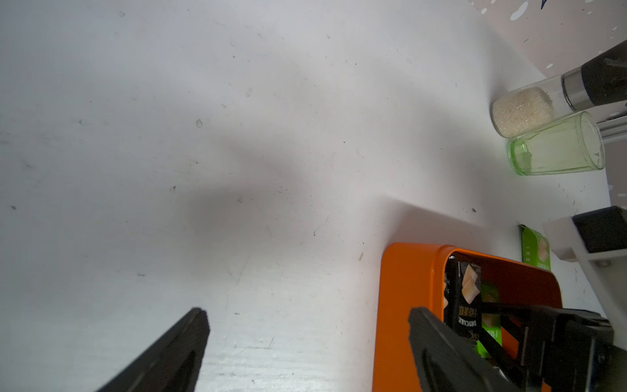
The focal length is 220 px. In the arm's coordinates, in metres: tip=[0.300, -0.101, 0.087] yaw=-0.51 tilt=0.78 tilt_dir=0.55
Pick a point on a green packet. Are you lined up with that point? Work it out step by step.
Green packet: at (536, 252)
Where the gripper would land if lowered vertically: (265, 284)
Gap right in the picture ≈ 0.376 m
Gap up in the picture ≈ 0.011 m
Picture right, in the arm's axes = (cos(yaw), sin(yaw)) = (cos(-0.51), sin(-0.51)) = (0.873, -0.488)
Picture up, in the arm's axes = (-sin(yaw), cos(yaw)) = (0.488, 0.873)
Move = gap right * picture right + gap up * picture up = 0.376 * (0.873, -0.488) + 0.011 * (0.488, 0.873) = (0.334, -0.174) m
Target = tip + move = (0.300, -0.101) + (0.334, -0.174) = (0.634, -0.275) m
Distance to move = sqrt(0.334^2 + (-0.174)^2) = 0.377 m
Lined up (within 0.02 m)? 0.377 >= 0.02, so no
